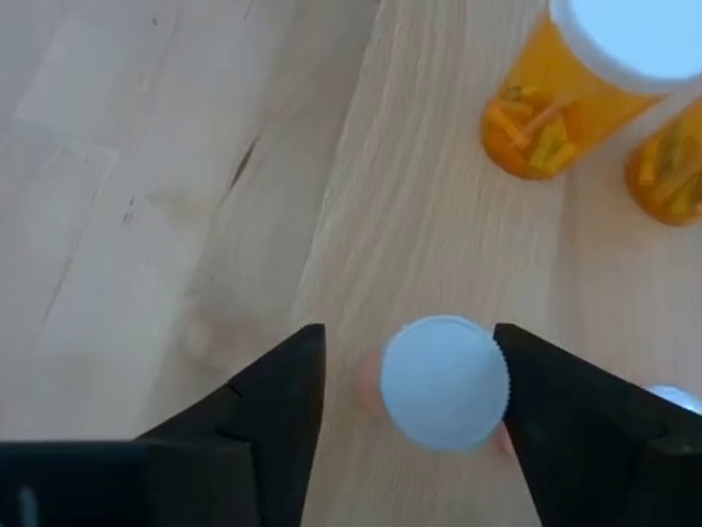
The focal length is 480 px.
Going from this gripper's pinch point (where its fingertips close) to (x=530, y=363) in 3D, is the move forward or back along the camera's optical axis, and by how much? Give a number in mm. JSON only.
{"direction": "back", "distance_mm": 27}

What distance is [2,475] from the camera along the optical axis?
36 mm

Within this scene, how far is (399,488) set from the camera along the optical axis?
0.145 meters

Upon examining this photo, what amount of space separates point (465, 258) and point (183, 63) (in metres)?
0.160

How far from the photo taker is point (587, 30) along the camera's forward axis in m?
0.114

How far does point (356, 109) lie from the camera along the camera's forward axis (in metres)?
0.177

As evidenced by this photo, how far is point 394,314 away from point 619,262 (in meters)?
0.089

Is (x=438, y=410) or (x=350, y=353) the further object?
(x=350, y=353)

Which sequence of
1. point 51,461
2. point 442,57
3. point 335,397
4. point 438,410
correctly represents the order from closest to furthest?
point 51,461 → point 438,410 → point 335,397 → point 442,57

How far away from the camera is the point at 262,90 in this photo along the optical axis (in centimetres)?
22.4

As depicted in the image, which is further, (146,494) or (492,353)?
(492,353)

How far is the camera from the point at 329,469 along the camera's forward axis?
0.472 feet

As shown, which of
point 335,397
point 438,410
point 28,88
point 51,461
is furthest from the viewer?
point 28,88

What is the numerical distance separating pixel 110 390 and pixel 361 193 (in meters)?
0.122

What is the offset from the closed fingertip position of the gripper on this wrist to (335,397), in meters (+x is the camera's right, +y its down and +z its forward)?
(-0.018, 0.022, 0.041)

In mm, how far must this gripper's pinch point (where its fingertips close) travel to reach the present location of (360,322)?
49

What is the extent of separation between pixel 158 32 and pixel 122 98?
1.51 inches

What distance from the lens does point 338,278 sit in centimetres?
16.0

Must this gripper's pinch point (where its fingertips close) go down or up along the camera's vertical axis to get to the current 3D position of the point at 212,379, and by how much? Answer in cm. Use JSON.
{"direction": "down", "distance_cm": 2.6}

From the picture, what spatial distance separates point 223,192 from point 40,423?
0.113 metres

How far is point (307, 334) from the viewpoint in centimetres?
9.8

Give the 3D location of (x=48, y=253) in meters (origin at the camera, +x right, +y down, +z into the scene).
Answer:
(-0.122, -0.004, 0.194)

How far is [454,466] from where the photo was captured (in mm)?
148

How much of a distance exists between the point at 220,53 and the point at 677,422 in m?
0.230

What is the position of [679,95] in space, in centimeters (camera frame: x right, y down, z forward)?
(14.0, -7.2, 19.7)

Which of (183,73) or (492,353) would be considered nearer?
(492,353)

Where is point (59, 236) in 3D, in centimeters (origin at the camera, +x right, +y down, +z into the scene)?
(-11.9, -1.1, 19.6)
